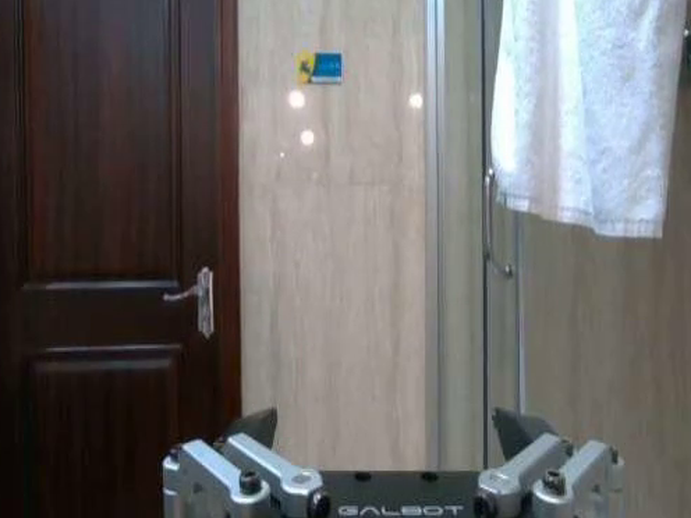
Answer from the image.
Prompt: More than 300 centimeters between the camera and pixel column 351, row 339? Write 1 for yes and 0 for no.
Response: 0

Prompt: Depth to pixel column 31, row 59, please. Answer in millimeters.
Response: 1337 millimeters

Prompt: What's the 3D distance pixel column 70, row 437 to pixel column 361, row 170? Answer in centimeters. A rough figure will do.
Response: 102 centimeters

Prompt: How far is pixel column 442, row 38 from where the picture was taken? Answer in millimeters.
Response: 1297 millimeters

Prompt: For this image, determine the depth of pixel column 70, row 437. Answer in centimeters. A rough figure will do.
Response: 133 centimeters

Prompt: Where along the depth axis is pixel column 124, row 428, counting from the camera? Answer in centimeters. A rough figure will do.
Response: 134 centimeters

